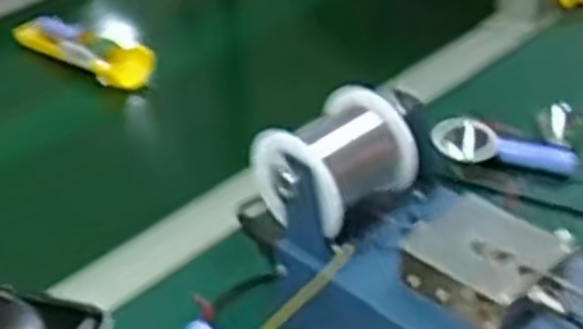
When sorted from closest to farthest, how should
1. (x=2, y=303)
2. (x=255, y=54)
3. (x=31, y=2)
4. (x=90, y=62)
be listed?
(x=2, y=303) → (x=90, y=62) → (x=31, y=2) → (x=255, y=54)

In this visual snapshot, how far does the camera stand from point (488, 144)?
705 mm

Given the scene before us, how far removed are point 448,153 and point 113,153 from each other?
1.017 ft

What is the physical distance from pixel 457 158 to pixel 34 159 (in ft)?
1.285

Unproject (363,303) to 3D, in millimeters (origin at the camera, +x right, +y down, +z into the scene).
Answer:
(38, 75, 511)

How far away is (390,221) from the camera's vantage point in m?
0.556

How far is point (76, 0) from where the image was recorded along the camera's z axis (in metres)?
1.052

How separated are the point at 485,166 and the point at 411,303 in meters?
0.227

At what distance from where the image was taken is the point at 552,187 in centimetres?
69.6

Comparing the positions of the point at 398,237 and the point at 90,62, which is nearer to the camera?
the point at 398,237

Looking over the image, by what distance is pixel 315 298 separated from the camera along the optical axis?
0.543 metres

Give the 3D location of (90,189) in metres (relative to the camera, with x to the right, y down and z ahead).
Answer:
(-0.186, 0.023, 0.846)

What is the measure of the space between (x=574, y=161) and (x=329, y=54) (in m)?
0.484

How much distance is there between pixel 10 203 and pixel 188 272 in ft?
0.994

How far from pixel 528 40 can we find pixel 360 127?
36.7cm

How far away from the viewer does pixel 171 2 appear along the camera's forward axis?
1.262 m

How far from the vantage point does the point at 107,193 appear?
84.4 centimetres

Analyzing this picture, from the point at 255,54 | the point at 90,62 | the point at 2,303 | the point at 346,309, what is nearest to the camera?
the point at 2,303

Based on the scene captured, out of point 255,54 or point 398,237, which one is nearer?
point 398,237

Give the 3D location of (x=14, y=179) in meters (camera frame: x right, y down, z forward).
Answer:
(-0.260, 0.015, 0.855)

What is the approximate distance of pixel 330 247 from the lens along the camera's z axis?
534mm

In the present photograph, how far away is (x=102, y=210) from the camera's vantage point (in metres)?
0.844

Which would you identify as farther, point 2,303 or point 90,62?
point 90,62
